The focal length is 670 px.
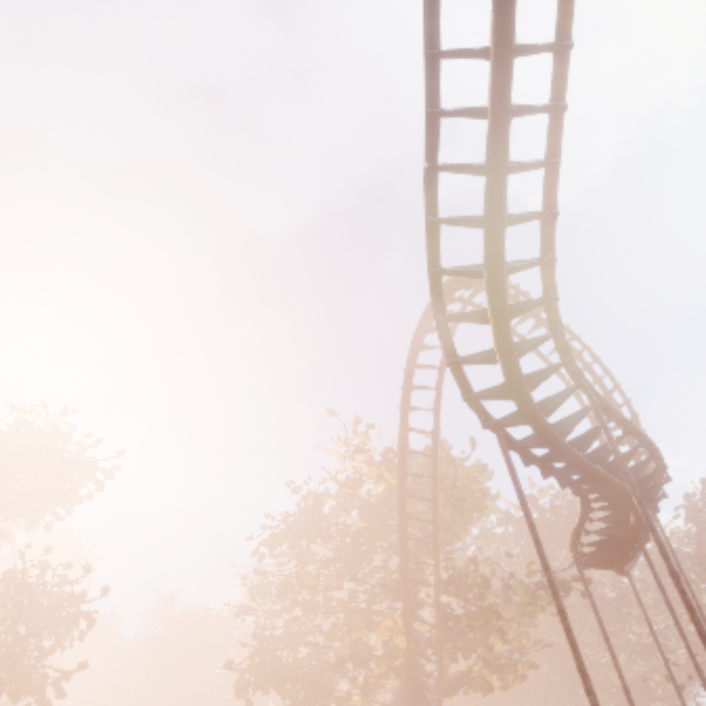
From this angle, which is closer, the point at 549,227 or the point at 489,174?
the point at 489,174

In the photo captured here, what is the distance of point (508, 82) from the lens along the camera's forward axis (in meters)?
10.2

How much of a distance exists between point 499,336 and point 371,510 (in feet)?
72.2

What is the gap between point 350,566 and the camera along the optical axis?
31977mm

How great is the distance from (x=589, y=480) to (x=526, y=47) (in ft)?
33.3

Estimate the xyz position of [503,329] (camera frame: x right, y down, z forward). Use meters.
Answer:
(2.69, -0.43, 12.06)

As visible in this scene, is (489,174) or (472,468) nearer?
(489,174)

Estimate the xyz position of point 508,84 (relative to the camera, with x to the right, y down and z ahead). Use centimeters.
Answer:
(237, -412, 1019)

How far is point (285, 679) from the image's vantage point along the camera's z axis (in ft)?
104

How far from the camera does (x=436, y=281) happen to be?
12736 mm

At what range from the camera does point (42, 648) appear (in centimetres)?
2365

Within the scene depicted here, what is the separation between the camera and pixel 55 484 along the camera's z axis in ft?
81.4

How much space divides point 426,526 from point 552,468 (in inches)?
714

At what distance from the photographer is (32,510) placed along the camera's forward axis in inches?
954

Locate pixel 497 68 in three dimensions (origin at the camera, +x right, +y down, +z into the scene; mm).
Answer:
(2188, -4334, 10066)

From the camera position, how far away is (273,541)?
34394 mm

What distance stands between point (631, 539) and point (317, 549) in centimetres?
5483

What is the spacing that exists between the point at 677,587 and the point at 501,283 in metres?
5.98

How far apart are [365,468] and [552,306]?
92.2 feet

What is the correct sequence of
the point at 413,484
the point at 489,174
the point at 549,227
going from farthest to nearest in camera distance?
the point at 413,484 → the point at 549,227 → the point at 489,174

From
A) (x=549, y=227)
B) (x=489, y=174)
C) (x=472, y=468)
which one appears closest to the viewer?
(x=489, y=174)

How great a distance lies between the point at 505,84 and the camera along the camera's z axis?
1018 cm
